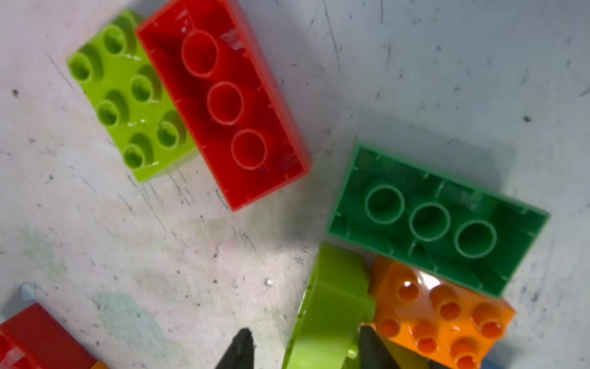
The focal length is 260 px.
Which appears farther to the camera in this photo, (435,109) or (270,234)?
(270,234)

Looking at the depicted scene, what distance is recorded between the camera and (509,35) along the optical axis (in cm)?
9.0

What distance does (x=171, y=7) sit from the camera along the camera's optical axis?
0.084 meters

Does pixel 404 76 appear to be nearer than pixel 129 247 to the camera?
Yes

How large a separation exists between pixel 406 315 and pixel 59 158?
17.5 centimetres

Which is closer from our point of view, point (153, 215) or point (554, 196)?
point (554, 196)

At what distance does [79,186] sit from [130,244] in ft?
0.122

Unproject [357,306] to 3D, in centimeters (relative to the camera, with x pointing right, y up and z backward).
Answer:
(2.0, -3.7, -8.3)

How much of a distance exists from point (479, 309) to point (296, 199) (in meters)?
0.079

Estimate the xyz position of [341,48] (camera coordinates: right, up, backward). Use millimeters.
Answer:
(17, 47, -97)

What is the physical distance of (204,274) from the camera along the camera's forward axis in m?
0.133

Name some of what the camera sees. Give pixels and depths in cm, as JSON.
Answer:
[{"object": "upturned green brick", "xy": [434, 219], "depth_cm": 8.9}, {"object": "short lime brick", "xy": [127, 95], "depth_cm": 9.5}, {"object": "upturned red brick", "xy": [226, 98], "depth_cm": 9.0}, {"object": "tipped lime brick", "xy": [326, 311], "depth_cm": 8.5}, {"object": "orange brick", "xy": [442, 315], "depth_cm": 9.2}]

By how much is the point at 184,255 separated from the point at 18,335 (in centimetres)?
10.3

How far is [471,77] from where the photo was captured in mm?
94

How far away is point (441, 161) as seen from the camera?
10.0 centimetres

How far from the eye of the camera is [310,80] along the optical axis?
0.101 m

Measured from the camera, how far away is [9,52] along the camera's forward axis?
0.125 m

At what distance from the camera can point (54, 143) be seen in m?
0.131
